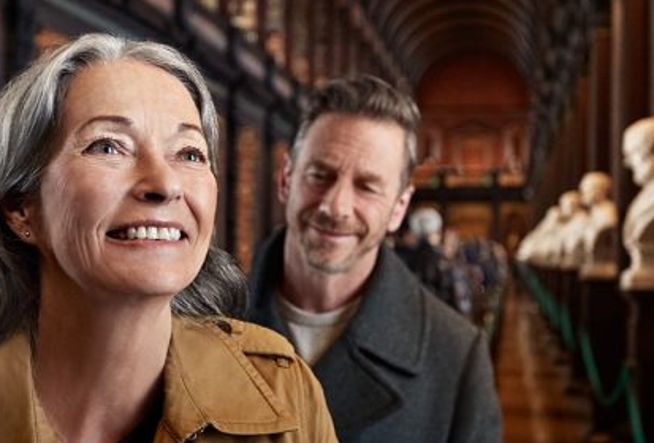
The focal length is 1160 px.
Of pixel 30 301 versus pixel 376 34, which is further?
pixel 376 34

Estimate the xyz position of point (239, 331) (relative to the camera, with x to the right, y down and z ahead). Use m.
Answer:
(-0.10, 0.12, 1.31)

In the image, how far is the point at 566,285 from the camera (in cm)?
1183

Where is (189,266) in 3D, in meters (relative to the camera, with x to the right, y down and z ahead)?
(-0.14, 0.04, 1.16)

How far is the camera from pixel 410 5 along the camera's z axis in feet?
123

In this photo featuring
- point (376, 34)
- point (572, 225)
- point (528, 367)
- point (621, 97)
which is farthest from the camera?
point (376, 34)

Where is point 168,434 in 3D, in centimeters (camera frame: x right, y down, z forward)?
(-16, 21, 117)

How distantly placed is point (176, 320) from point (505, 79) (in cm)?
4452

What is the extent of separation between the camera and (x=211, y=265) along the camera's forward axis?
4.72ft

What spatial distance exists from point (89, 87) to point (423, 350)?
78cm

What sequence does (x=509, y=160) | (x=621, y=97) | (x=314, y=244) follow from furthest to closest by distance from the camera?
(x=509, y=160), (x=621, y=97), (x=314, y=244)

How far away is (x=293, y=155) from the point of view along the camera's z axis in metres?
1.92

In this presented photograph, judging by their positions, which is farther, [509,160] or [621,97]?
[509,160]

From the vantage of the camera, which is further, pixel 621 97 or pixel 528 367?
pixel 528 367

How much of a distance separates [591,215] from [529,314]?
15.7 meters

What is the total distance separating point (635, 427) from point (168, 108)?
375 centimetres

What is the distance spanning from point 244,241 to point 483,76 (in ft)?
90.4

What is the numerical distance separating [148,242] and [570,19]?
15084 mm

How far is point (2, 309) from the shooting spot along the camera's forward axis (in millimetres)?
1224

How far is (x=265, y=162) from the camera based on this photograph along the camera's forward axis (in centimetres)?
1983

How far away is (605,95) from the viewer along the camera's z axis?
9799mm

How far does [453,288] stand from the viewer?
6334 mm

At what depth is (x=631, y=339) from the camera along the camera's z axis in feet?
16.8
